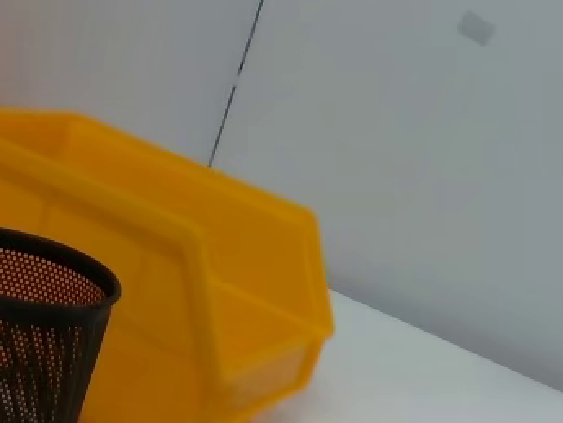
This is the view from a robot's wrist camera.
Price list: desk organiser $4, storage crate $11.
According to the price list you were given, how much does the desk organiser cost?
$4
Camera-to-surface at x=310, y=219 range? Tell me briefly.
I'd estimate 58.1 centimeters.
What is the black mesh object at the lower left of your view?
It is a round mesh container, like a pen cup.
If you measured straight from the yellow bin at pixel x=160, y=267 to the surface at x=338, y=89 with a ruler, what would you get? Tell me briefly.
Around 48.4 centimeters, point to point.
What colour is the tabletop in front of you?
White
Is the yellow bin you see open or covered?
Open, with no cover
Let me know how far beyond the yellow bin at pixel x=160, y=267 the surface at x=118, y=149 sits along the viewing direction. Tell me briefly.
The surface at x=118, y=149 is farther by 15.6 centimeters.
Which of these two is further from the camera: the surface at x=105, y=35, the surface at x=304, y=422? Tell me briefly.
The surface at x=105, y=35 is further.
